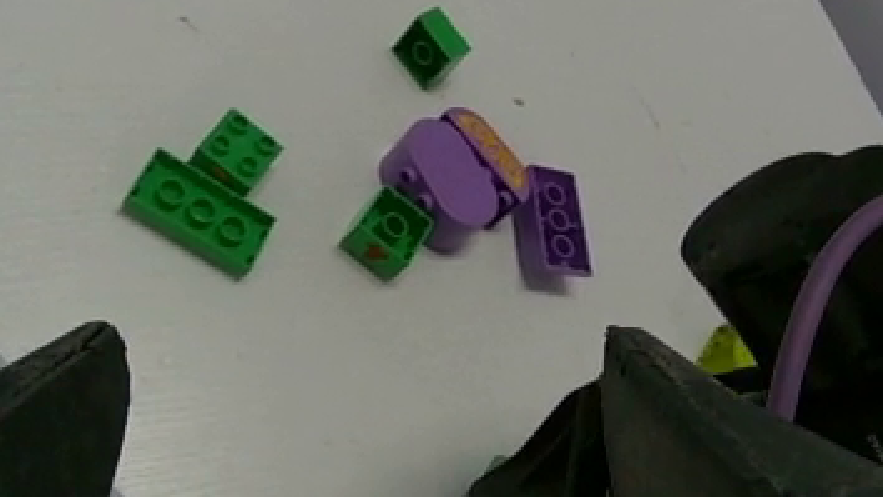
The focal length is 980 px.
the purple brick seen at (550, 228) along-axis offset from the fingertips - 25.9 cm
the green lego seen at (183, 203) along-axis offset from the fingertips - 21.1 cm
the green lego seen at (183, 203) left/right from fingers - left by 9.2 cm
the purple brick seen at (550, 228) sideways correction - right by 8.7 cm
